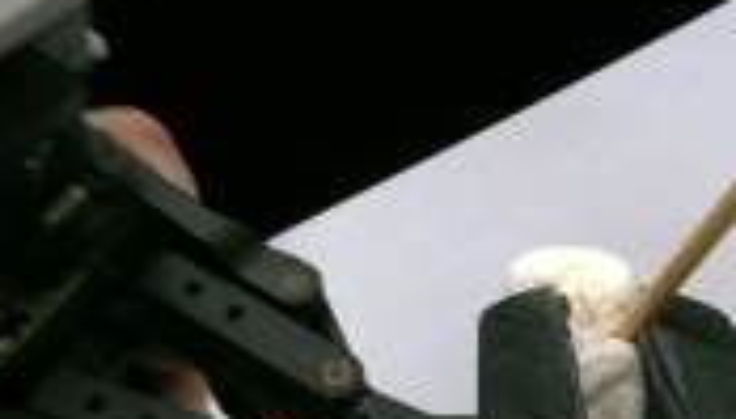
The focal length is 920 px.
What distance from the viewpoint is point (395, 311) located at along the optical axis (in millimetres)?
412

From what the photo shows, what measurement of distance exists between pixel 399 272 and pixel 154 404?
0.28 meters

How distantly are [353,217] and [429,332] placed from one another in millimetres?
136

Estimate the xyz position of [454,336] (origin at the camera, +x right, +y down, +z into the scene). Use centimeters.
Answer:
(3.6, 5.2, 37.5)

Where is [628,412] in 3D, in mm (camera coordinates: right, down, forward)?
(28, 22, 95)

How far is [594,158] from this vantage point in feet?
1.47

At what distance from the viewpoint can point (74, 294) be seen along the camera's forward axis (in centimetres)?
17.8

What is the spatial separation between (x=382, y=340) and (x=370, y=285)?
0.05 m

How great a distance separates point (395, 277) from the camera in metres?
0.43

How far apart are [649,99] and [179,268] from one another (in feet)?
1.14

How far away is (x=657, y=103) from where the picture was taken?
46.4 cm

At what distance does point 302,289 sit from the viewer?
0.18 meters

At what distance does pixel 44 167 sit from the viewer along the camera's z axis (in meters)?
0.17

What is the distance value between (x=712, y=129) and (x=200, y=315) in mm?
316

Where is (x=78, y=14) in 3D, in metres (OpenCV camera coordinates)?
(-0.047, -0.032, 0.168)

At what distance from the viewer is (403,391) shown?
360 mm

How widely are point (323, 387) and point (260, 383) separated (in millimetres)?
18

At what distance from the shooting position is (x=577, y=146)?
46.5 cm
